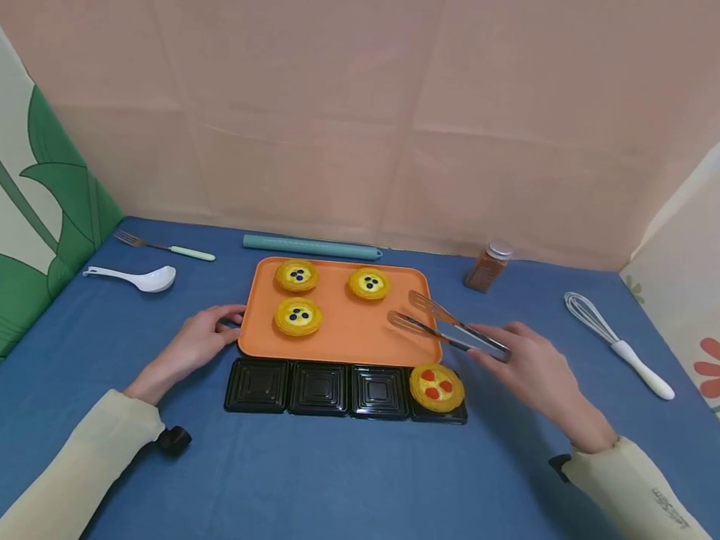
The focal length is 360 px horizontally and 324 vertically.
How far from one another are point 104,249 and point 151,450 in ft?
1.347

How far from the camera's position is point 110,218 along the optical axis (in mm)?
634

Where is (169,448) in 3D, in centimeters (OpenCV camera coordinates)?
(-20.9, 21.7, 37.5)

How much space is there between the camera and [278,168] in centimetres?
57.9

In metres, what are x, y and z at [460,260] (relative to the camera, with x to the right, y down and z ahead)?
(0.202, -0.021, 0.736)

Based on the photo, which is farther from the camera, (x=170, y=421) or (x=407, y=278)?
(x=407, y=278)

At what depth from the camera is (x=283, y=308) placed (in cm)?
54.2

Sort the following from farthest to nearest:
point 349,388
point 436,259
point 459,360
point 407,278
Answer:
1. point 436,259
2. point 407,278
3. point 459,360
4. point 349,388

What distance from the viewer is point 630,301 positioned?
2.354ft

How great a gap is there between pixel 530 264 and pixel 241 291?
22.42 inches

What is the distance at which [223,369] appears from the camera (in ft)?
1.596

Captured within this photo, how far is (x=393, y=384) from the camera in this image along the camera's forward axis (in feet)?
1.660

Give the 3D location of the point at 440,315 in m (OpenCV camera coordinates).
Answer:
(0.126, 0.080, 0.575)

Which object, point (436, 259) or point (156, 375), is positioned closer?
point (156, 375)

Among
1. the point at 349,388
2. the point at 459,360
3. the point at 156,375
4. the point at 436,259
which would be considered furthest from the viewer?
the point at 436,259

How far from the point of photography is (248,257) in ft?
2.159

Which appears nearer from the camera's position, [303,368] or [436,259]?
[303,368]

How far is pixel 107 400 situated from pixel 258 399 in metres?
0.177

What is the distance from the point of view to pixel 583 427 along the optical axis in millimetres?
386

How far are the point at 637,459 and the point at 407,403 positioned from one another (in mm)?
238

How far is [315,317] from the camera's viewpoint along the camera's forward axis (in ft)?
1.768

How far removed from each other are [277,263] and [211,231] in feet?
0.593

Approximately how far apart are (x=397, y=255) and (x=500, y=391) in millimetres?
319
